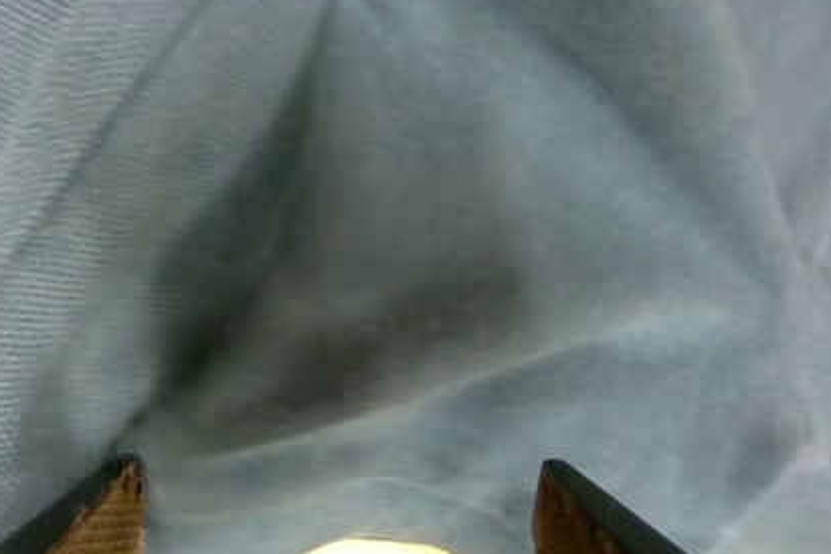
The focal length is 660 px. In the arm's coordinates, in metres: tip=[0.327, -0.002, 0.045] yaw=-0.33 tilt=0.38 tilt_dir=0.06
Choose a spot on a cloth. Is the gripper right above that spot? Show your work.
Cloth: at (354, 199)
Going straight down, the gripper lands at: (251, 339)
Error right in the picture ≈ 0.023 m
Error up in the picture ≈ 0.030 m
Picture right, in the arm's axes = (cos(yaw), sin(yaw)) = (cos(-0.33), sin(-0.33)) = (0.946, -0.324)
Picture up, in the arm's axes = (-sin(yaw), cos(yaw)) = (0.324, 0.946)
Move = error right · picture right + error up · picture up = 0.023 · (0.946, -0.324) + 0.030 · (0.324, 0.946) = (0.031, 0.021) m
Goal = tip + move = (0.327, -0.002) + (0.031, 0.021) = (0.358, 0.019) m
Distance to move = √(0.031² + 0.021²) = 0.037 m
Lined up (within 0.02 m)? 0.037 ≥ 0.02, so no
